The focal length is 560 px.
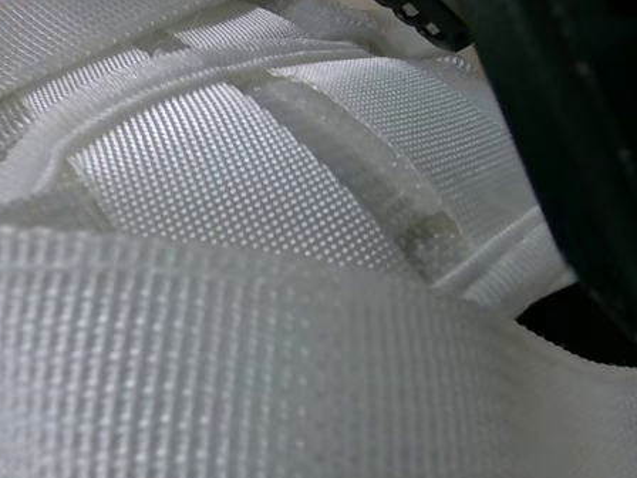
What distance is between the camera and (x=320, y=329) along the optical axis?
6.4 cm

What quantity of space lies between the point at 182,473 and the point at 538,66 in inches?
2.06

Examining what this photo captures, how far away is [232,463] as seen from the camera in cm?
5.9

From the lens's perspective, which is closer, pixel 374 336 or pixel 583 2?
pixel 583 2

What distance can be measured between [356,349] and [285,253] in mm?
17

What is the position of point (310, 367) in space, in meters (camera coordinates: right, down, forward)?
(-0.001, 0.014, 0.063)

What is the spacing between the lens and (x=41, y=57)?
73 mm

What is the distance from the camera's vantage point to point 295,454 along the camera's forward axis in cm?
6.1

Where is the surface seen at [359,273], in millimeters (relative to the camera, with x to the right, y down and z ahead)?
(5, 4, 70)

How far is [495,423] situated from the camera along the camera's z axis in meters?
0.076

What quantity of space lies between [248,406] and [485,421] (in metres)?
0.034

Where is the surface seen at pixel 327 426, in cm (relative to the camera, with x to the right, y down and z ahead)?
(0.1, 2.1, 6.2)

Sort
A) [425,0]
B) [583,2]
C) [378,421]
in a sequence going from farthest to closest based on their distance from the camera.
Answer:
[425,0], [378,421], [583,2]

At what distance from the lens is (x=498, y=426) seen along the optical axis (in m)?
0.076

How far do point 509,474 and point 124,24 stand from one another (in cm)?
8.3

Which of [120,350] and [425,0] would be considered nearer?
[120,350]

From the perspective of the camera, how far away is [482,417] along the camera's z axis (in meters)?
0.074

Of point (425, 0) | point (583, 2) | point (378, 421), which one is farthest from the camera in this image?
point (425, 0)

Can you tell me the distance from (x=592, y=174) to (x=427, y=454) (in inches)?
1.46

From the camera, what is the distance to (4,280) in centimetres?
5.8

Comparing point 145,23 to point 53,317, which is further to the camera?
point 145,23

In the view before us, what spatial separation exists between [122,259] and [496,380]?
2.02 inches

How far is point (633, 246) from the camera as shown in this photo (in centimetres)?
6.3
